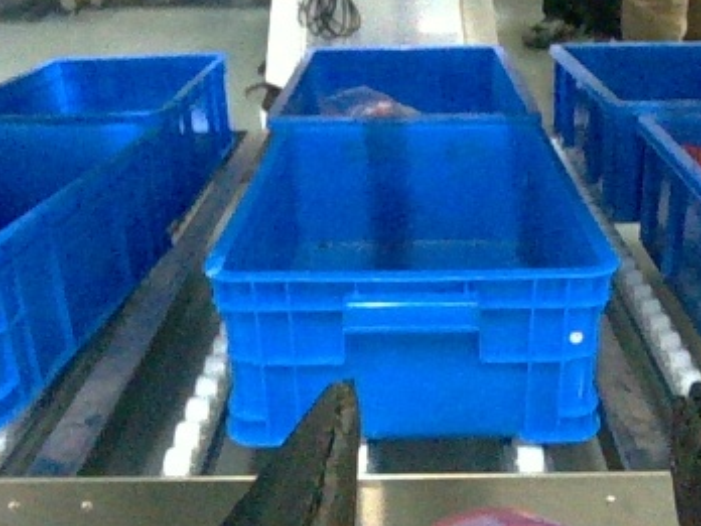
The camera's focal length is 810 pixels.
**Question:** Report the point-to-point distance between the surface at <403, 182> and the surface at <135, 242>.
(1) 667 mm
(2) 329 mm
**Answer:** (2) 329 mm

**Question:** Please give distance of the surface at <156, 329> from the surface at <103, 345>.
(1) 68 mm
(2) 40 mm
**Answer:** (1) 68 mm

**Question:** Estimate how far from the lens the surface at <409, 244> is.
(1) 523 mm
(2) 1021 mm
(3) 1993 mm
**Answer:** (2) 1021 mm

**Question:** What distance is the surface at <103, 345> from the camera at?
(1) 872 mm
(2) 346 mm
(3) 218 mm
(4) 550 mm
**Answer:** (1) 872 mm

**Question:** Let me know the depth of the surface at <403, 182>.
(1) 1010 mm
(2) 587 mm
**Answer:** (1) 1010 mm

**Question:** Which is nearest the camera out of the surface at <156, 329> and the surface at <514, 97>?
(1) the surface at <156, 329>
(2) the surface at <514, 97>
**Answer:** (1) the surface at <156, 329>

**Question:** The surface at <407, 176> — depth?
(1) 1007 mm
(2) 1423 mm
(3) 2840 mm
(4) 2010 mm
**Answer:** (1) 1007 mm

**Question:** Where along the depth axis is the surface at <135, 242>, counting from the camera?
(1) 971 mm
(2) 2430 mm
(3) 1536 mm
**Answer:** (1) 971 mm

